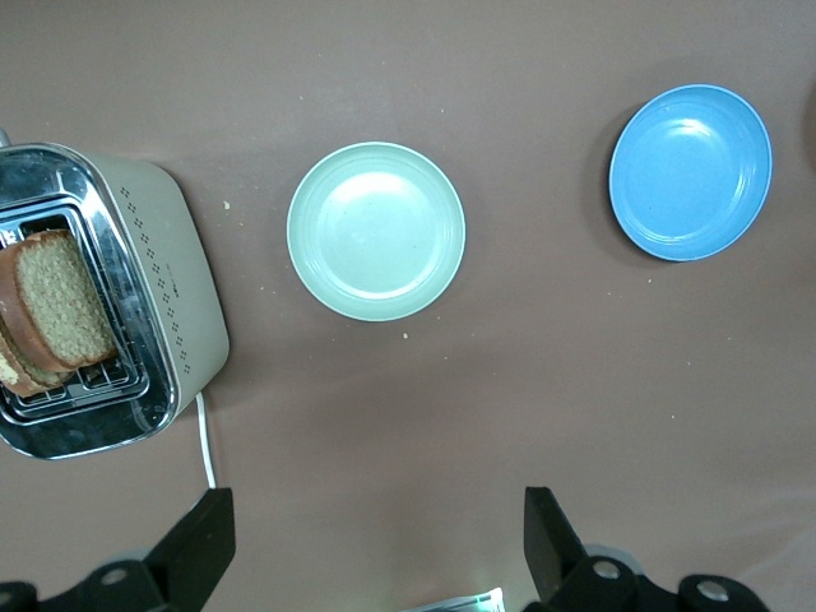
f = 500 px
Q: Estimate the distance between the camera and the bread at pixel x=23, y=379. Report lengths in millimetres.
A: 358
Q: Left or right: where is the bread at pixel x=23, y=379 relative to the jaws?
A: left
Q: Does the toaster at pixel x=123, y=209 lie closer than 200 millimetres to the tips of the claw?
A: No.
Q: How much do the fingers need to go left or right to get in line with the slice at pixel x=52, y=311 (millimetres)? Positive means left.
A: 254
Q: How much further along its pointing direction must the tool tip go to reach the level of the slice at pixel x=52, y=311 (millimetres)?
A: 199
